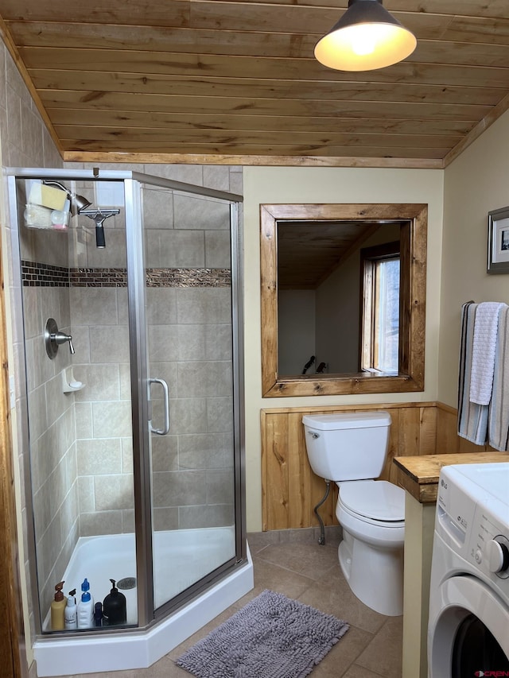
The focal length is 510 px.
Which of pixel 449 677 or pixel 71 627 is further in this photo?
pixel 71 627

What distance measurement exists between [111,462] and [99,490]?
7.4 inches

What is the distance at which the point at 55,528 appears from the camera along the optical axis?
2.34 meters

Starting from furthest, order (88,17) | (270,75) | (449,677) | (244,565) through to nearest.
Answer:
(244,565) → (270,75) → (88,17) → (449,677)

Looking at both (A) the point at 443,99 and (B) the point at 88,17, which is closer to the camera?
(B) the point at 88,17

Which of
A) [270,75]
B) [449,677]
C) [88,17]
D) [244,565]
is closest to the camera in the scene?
[449,677]

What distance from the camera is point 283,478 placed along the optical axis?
2.97 m

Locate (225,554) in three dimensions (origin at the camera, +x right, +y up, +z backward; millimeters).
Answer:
(-143, -1062, -2508)

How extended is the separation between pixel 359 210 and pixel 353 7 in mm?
1573

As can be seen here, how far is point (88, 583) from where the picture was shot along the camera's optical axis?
7.30 feet

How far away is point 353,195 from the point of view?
2.87 m

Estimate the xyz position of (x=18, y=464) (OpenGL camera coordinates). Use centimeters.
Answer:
(-89, -47, -191)

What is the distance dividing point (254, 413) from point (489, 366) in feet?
4.16

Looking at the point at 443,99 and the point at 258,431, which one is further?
the point at 258,431

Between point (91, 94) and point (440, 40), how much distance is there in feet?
4.74

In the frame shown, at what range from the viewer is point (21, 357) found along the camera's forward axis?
193 centimetres

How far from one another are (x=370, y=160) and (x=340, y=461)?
167 centimetres

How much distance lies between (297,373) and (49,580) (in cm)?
361

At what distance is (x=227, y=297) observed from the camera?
8.21 feet

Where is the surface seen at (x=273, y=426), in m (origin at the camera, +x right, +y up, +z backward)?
(0.11, -0.50, -2.93)

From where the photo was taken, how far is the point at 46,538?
2203 mm

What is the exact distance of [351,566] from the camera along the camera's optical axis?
8.55 feet

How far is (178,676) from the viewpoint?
198 cm
